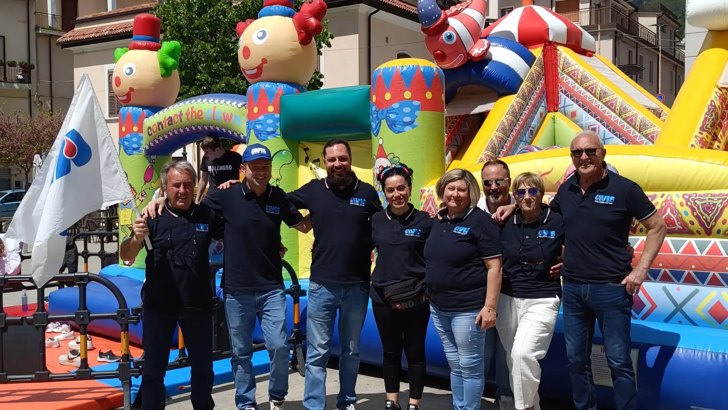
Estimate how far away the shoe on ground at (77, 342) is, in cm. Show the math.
Edge pixels: (68, 344), (93, 344)
True size: about 20.6 cm
Apparent size = 93 - 68 = 25 px
Focal length: about 670 px
Depth = focal length * true size / apparent size = 670 * 20.6 / 25 = 552.1 cm
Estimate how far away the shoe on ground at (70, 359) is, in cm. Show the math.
Edge pixels: (58, 358), (80, 358)
True size: about 17.7 cm
Apparent size = 80 - 58 = 22 px
Depth = focal length * true size / apparent size = 670 * 17.7 / 22 = 539.0 cm
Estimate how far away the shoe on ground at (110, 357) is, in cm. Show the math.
Edge pixels: (97, 357), (121, 357)
True size: about 19.0 cm
Apparent size = 121 - 97 = 24 px
Depth = focal length * true size / apparent size = 670 * 19.0 / 24 = 530.4 cm
